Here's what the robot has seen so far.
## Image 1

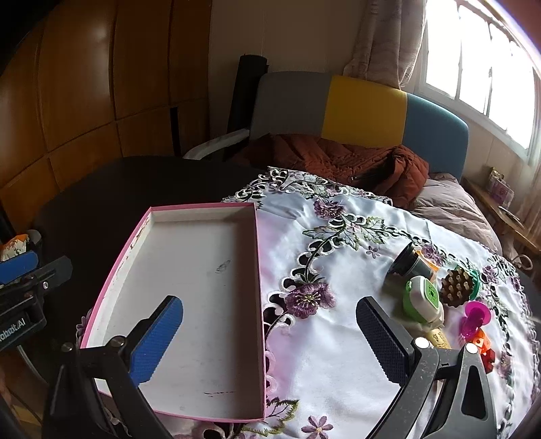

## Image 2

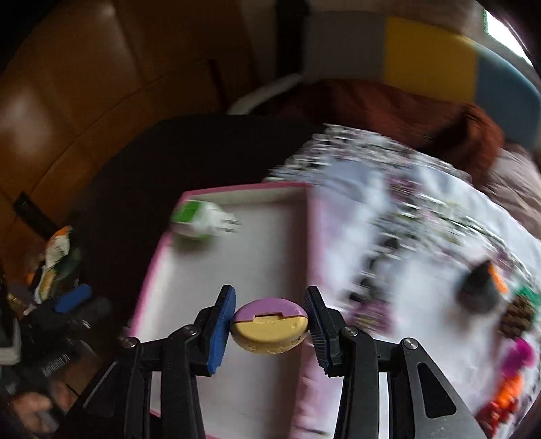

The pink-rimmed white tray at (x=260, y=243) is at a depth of 25.2 cm.
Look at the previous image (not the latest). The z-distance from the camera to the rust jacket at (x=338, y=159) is 70.3 cm.
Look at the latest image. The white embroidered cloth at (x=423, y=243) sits 21.2 cm from the camera.
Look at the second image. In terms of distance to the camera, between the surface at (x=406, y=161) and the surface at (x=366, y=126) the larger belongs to the surface at (x=366, y=126).
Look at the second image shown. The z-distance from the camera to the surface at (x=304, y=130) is 38.9 cm.
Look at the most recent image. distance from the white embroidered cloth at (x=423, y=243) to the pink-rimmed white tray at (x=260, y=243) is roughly 21.0 cm
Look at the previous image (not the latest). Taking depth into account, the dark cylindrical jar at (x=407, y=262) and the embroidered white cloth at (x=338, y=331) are 14.0 cm apart.
